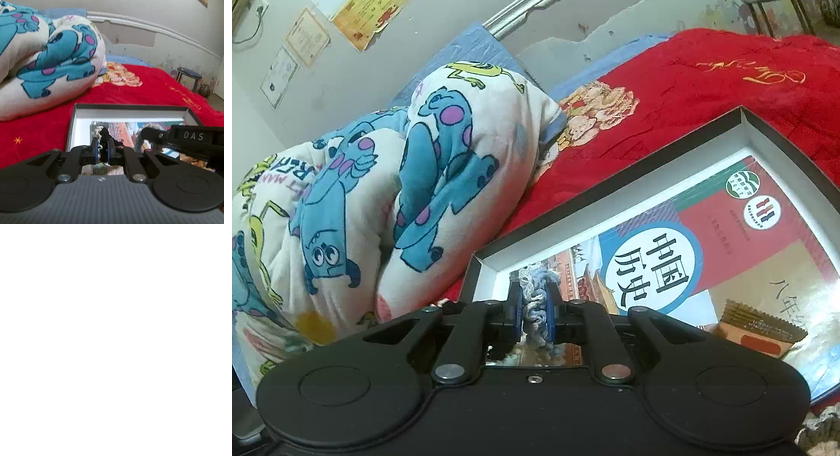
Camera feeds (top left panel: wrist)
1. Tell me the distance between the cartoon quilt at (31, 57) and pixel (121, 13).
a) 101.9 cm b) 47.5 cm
a) 101.9 cm
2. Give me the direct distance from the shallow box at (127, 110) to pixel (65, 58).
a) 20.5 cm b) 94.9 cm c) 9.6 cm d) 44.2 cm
a) 20.5 cm
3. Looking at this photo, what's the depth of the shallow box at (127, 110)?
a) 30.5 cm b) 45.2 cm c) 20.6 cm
a) 30.5 cm
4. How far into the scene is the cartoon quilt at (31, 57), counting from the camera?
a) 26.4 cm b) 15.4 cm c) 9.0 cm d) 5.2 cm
a) 26.4 cm
